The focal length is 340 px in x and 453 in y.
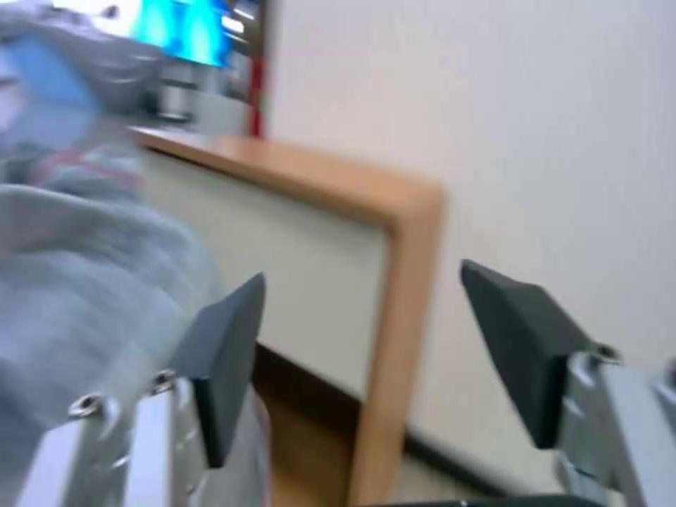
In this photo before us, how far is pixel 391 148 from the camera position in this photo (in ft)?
2.24

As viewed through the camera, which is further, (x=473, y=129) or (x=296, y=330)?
(x=473, y=129)

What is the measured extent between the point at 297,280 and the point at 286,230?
0.05m

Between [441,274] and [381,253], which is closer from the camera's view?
[381,253]

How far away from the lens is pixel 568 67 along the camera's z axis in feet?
1.76

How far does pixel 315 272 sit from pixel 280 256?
47 millimetres

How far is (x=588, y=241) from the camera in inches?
22.45

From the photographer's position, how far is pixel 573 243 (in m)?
0.58

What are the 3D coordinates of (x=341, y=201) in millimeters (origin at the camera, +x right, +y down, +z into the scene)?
(3, -44, 364)

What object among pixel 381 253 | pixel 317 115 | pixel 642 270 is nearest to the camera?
pixel 381 253

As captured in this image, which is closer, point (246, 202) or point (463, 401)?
point (246, 202)

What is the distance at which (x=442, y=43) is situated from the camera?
60.8 centimetres

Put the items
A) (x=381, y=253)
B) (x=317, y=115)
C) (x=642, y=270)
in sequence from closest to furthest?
(x=381, y=253), (x=642, y=270), (x=317, y=115)

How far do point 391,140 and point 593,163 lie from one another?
1.113 ft

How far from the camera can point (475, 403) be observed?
0.71 metres

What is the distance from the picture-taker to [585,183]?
55.7cm

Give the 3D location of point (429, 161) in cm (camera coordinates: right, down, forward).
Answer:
(17.4, -13.7, 65.6)

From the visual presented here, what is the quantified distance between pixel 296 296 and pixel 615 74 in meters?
0.54

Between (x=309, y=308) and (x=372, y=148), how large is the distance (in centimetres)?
36.8

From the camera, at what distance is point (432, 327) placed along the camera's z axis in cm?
71.6

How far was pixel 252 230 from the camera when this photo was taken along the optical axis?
0.43 metres

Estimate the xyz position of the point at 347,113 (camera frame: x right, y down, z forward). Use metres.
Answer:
(0.019, -0.222, 0.707)

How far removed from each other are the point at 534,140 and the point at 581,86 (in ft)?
0.28
